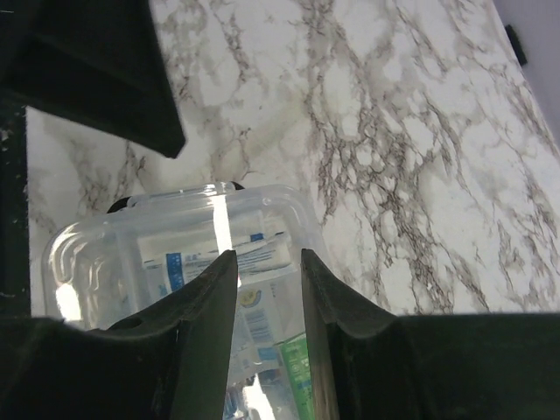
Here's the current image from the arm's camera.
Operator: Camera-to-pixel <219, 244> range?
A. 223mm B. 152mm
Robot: A. 223mm
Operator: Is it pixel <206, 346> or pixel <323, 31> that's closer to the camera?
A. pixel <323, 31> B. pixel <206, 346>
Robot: B. pixel <206, 346>
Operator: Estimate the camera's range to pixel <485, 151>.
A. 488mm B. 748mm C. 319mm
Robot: A. 488mm
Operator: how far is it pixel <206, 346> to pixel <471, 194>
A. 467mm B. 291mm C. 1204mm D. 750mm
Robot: A. 467mm
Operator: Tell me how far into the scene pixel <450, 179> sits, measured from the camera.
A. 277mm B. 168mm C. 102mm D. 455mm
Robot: D. 455mm
